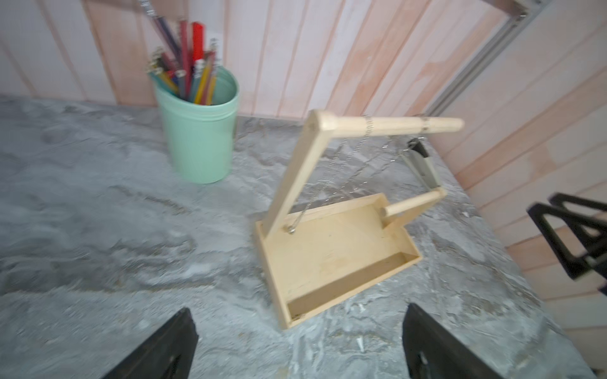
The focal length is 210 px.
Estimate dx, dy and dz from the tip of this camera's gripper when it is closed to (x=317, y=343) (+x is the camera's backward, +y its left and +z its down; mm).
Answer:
(-217, -29, 157)

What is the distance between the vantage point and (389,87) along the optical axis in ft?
2.004

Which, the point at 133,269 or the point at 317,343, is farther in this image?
the point at 317,343

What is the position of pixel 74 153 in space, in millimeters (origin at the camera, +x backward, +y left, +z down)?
(-337, 356, -60)

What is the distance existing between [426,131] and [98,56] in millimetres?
505

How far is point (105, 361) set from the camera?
0.771ft

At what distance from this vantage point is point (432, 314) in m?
0.400

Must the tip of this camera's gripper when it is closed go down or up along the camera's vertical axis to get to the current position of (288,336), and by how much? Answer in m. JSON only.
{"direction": "down", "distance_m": 0.142}

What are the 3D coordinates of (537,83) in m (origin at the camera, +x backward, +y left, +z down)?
(-0.534, -0.604, -0.261)

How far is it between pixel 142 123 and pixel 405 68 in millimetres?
644

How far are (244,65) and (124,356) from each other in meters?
0.472

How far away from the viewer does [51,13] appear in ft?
0.972

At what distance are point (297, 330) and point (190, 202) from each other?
0.839ft

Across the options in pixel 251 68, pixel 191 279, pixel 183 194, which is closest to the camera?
pixel 191 279

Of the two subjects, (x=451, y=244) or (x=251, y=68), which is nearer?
(x=251, y=68)

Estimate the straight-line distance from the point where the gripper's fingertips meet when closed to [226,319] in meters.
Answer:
0.246

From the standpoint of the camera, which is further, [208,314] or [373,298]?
[373,298]

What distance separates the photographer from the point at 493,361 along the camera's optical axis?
392 millimetres

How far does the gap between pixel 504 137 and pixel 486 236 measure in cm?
26.7

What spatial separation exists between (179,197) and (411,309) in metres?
0.366

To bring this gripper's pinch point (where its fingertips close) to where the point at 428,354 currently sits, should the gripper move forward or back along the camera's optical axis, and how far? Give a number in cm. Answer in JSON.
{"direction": "back", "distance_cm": 1.9}

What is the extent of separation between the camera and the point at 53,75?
34.8 cm

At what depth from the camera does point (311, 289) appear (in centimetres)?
34.7

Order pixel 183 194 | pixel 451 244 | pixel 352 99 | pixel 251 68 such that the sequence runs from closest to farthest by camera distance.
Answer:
pixel 183 194 → pixel 251 68 → pixel 451 244 → pixel 352 99

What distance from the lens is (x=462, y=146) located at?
2.248ft

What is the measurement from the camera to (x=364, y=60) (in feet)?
1.713

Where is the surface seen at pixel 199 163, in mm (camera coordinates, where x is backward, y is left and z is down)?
(-336, 155, -45)
